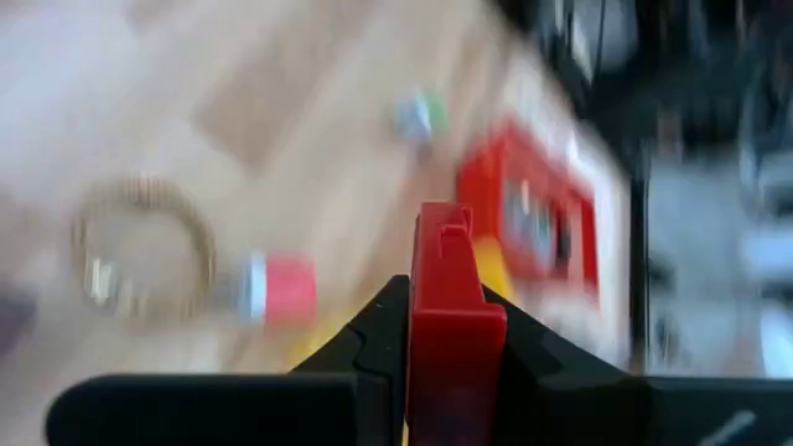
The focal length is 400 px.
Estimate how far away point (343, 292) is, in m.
0.251
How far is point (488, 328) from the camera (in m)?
0.069
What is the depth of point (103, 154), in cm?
18.3
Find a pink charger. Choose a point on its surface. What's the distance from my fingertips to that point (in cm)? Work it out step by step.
Where the fingertips would meet: at (436, 294), depth ≈ 10.9 cm
Pink charger: at (279, 286), depth ≈ 19.2 cm
Ahead = object depth - fingertip depth = 19.2 - 10.9 = 8.3 cm
Right of the fingertips ≈ -6.7 cm
Down from the fingertips ≈ 1.0 cm
Straight-line distance = √(ahead² + right² + down²) = √(8.3² + (-6.7)² + 1.0²) = 10.7 cm
